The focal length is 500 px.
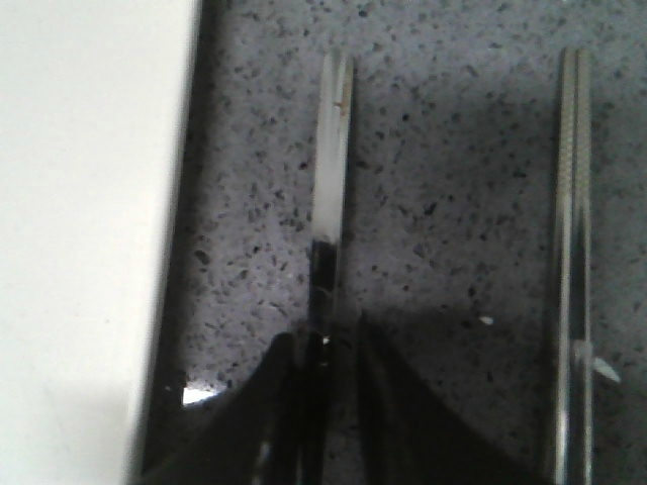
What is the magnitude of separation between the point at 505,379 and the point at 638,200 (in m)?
0.06

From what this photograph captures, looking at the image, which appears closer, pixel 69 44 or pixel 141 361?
pixel 141 361

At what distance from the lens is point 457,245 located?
12.9cm

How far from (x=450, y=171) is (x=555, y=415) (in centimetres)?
6.6

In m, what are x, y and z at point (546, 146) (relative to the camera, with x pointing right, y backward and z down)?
(0.059, -0.131, -0.022)

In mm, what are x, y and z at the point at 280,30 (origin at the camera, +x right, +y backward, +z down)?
(-11, -138, -55)

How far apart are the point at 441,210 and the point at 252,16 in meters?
0.07

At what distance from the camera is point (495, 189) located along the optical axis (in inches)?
5.13

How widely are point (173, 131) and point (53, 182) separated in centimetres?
3.9

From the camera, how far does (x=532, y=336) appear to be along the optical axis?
12.6 cm

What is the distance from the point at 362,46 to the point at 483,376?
0.09 m

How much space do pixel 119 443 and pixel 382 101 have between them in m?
0.11

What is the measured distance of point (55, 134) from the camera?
0.447 feet

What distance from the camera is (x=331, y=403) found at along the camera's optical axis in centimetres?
12.5

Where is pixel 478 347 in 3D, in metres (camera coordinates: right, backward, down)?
(0.040, -0.126, 0.029)

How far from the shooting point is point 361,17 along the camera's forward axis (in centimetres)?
13.8

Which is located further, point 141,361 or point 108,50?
point 108,50

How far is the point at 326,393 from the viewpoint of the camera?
0.12m

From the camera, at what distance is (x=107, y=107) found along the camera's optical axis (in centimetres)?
13.6

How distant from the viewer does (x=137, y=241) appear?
0.13 m
